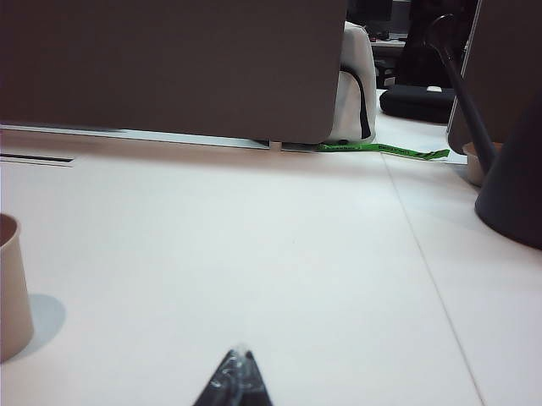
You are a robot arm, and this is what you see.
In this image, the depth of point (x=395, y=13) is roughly 3.649 meters.
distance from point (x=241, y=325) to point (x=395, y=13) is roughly 3.991 meters
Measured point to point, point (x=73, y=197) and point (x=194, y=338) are 0.313 meters apart.
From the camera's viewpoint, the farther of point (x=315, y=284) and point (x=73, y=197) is point (x=73, y=197).
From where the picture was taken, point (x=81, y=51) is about 0.666 meters away.
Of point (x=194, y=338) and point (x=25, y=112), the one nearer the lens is point (x=194, y=338).
